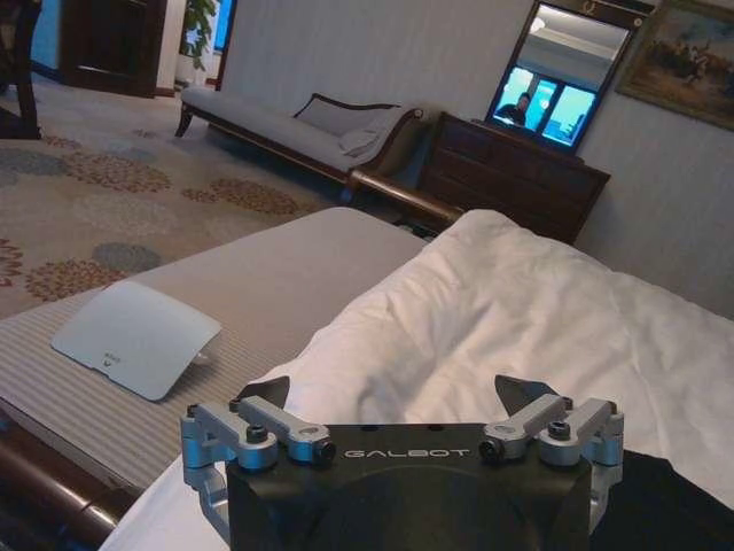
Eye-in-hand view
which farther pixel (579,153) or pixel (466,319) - Pixel (579,153).
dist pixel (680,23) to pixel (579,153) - 0.91 metres.
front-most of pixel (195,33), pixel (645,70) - Pixel (645,70).
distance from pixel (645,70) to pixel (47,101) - 3.98 metres.
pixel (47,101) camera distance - 3.05 metres.
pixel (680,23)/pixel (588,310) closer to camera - Pixel (588,310).
